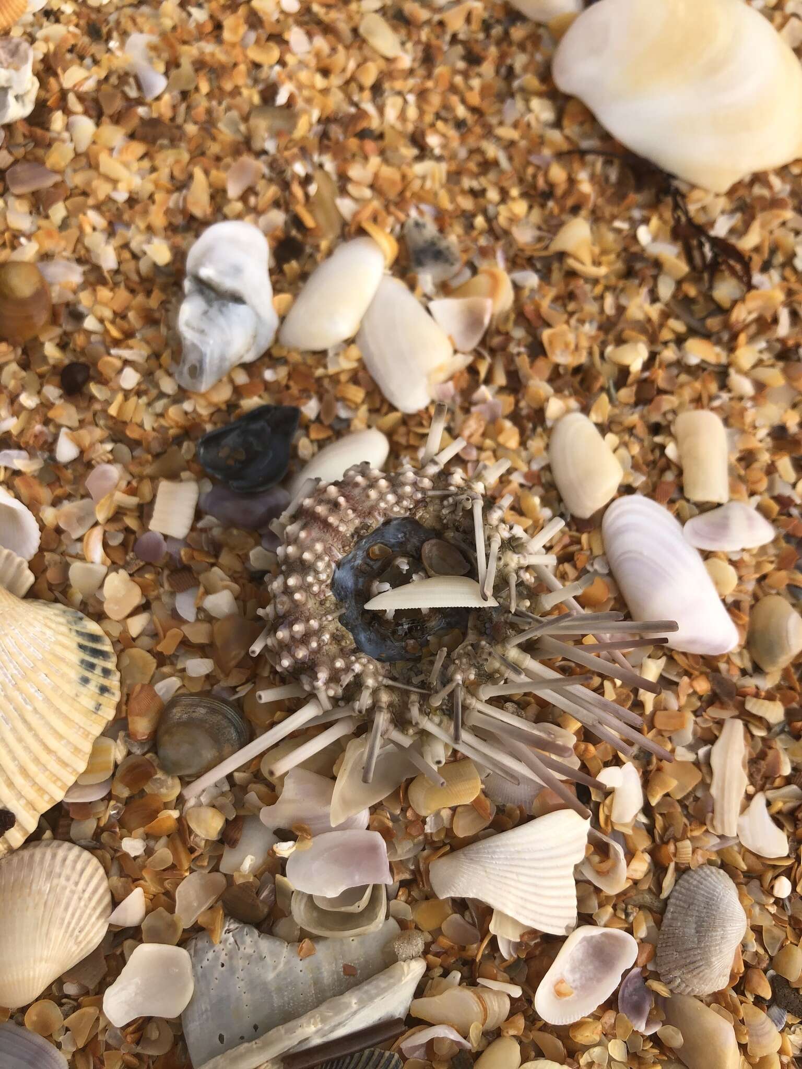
* **depth to the fan-shaped shell at (521,871):** 14.4 cm.
* **range the tiny clam shell at (664,576) to the white seashell at (225,304):** 7.5 cm.
* **measured distance the striped shell at (699,932) to the fan-shaped shell at (521,871):** 2.7 cm.
* **depth of the striped shell at (699,932):** 14.7 cm.
* **direct distance the spot at pixel (586,59)–the spot at pixel (34,196):** 8.7 cm.
* **Euclidean distance the spot at pixel (90,54) to the spot at pixel (200,129):** 2.0 cm.
* **depth to the tiny clam shell at (664,576):** 15.5 cm.
